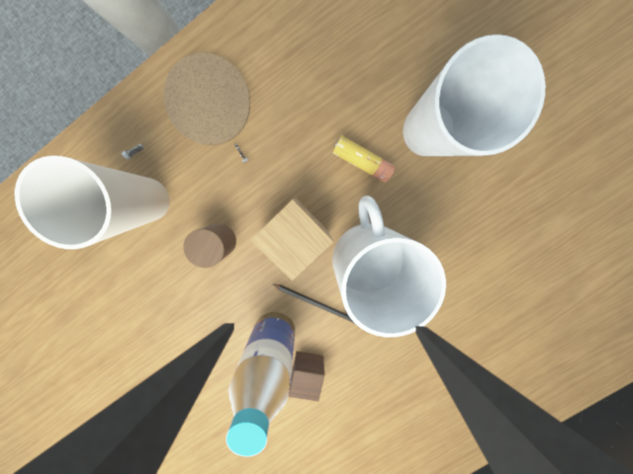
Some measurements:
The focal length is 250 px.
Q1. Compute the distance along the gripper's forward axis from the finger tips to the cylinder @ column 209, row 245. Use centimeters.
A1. Approximately 12.2 cm.

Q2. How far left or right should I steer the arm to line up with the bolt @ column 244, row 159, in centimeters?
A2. Looks like 9.0 cm left.

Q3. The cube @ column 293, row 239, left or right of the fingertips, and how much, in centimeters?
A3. Around 3.0 cm left.

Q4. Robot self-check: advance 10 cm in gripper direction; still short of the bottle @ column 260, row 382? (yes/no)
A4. No.

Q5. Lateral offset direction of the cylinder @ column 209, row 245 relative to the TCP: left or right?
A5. My answer: left.

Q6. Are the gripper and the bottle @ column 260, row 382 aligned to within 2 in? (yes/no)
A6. No.

